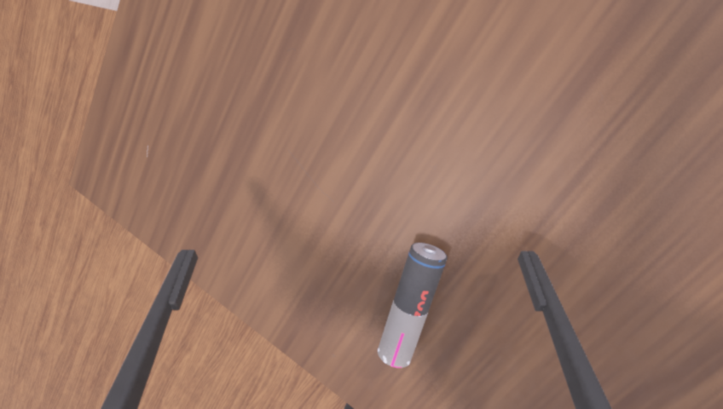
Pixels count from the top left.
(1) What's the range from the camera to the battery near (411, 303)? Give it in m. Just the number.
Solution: 0.153
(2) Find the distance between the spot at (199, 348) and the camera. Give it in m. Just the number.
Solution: 1.367
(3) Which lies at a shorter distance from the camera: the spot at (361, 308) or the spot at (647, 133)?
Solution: spot at (647, 133)
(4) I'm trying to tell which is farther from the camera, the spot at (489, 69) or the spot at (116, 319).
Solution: spot at (116, 319)
